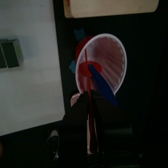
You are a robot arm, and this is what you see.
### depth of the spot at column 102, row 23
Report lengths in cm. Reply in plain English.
Looking through the camera, the spot at column 102, row 23 is about 27.0 centimetres away.

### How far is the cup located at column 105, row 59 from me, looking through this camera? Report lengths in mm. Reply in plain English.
Looking through the camera, the cup located at column 105, row 59 is about 262 millimetres away.

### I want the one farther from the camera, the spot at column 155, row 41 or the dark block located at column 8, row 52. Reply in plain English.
Of the spot at column 155, row 41 and the dark block located at column 8, row 52, the one with the larger depth is the spot at column 155, row 41.

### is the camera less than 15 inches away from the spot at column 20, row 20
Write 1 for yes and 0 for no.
1

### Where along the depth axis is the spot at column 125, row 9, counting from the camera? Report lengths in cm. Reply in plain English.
The estimated depth of the spot at column 125, row 9 from the camera is 16.8 centimetres.

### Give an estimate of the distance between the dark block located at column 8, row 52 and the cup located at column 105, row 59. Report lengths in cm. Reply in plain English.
The 3D distance between the dark block located at column 8, row 52 and the cup located at column 105, row 59 comes to 21.4 centimetres.

